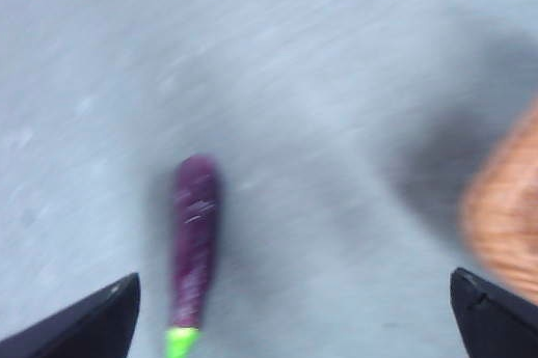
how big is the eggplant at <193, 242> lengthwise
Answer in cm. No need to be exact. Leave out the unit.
17

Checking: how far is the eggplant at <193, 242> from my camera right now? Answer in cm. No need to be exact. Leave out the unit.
38

